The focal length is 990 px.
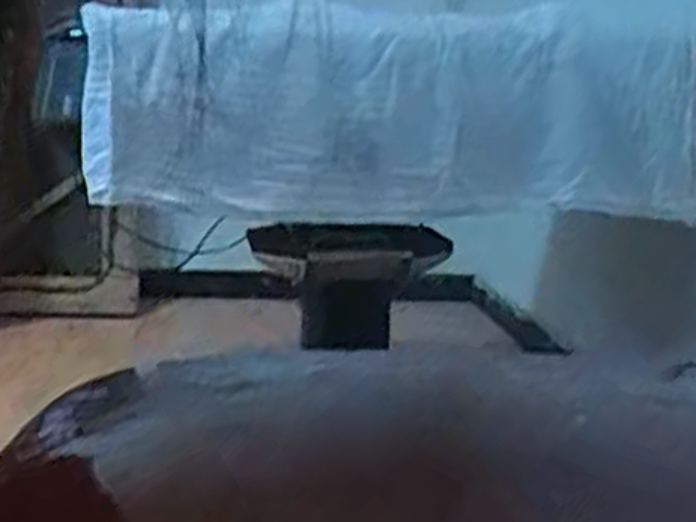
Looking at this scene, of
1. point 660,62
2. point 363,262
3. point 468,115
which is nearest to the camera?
point 660,62

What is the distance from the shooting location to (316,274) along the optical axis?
159.5 centimetres

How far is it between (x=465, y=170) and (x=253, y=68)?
11.43 inches

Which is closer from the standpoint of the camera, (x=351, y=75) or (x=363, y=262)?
(x=351, y=75)

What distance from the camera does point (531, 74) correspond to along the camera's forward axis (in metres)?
1.227

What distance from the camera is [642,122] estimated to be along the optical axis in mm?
1176

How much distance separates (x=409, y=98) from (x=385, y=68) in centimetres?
4.9

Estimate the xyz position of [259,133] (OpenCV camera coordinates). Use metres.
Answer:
(-0.109, -0.157, 1.217)

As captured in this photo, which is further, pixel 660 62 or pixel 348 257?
pixel 348 257

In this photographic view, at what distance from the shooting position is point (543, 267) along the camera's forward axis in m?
2.011

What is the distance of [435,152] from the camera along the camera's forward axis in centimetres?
123.2

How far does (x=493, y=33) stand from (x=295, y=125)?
26.3 cm

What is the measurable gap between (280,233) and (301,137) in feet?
1.506

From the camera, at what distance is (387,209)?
1271mm

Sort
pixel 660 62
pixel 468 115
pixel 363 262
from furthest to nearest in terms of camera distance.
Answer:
pixel 363 262 → pixel 468 115 → pixel 660 62

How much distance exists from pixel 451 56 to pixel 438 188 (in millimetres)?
162

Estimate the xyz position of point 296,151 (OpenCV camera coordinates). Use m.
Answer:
(-0.064, -0.137, 1.238)

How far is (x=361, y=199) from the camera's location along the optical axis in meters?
1.273

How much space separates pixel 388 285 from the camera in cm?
154.5

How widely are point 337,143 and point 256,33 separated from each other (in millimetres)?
170

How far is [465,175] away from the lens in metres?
1.228

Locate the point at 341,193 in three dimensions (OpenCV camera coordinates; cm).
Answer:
(-0.8, -8.6, 127.0)
